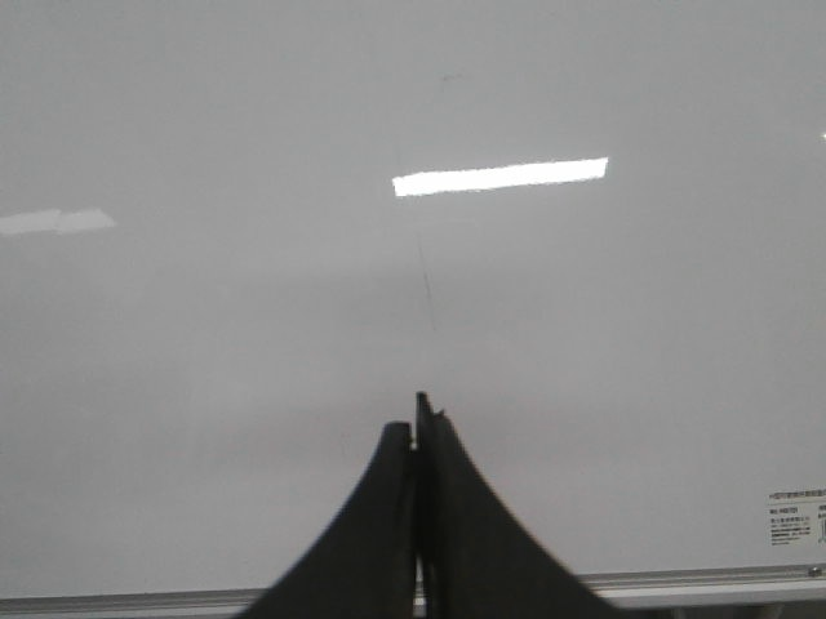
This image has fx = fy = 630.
> Which direction, right or left, would you tug the whiteboard at [195, 388] to get it farther from the middle of the image?
A: left
B: right
A
> After flipping this image so top swaps with bottom, is the whiteboard at [195, 388] on the left or right?
A: left
B: right
A
